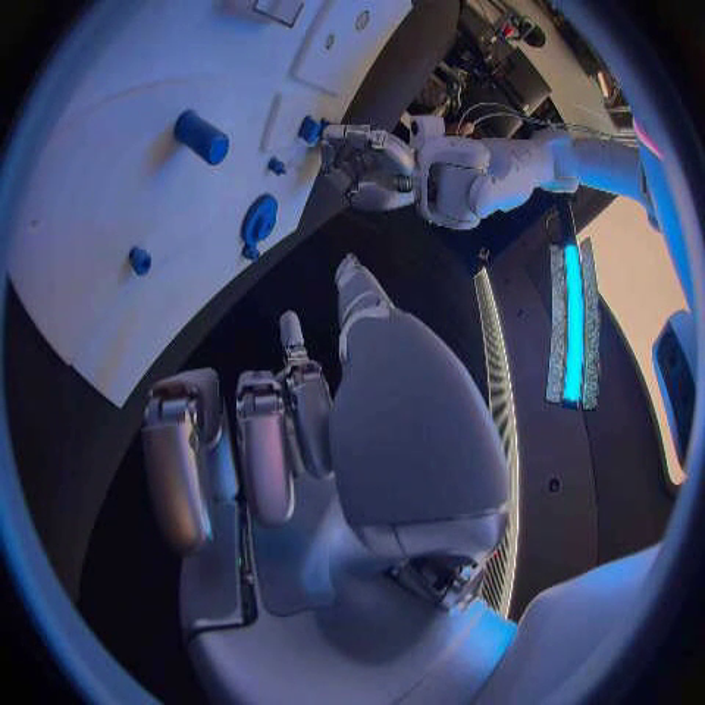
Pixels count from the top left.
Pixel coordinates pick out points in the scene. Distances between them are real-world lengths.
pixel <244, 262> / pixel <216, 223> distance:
11.0 centimetres
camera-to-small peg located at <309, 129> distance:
16.9 centimetres
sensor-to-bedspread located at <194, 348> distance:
no bedspread visible
